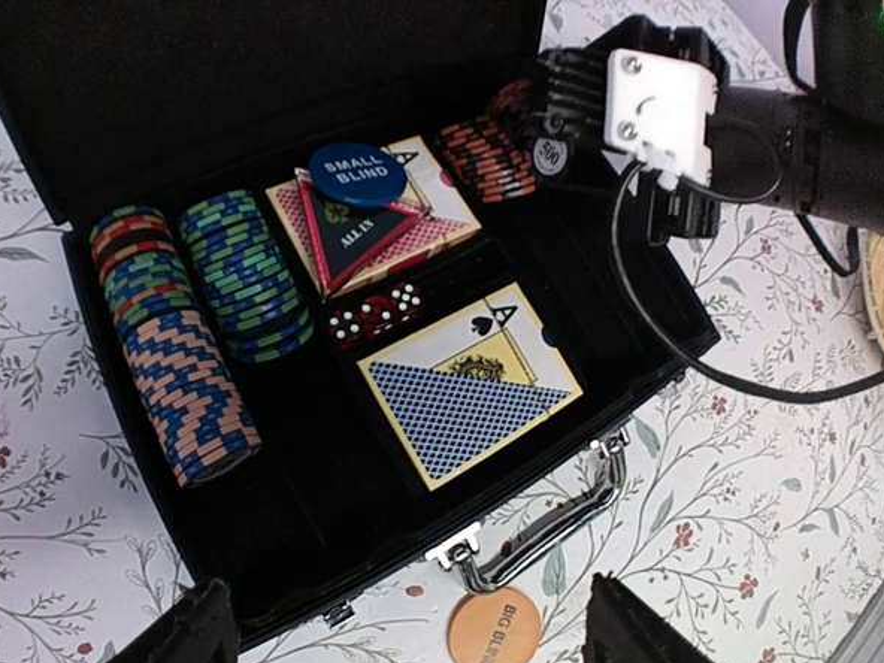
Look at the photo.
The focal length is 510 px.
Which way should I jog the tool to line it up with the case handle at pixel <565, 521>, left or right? Going by the photo, right.
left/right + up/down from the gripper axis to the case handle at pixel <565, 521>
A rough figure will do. It's 8 centimeters right and 9 centimeters down in the gripper's frame.
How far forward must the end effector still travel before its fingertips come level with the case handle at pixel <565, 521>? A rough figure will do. Approximately 11 centimeters.
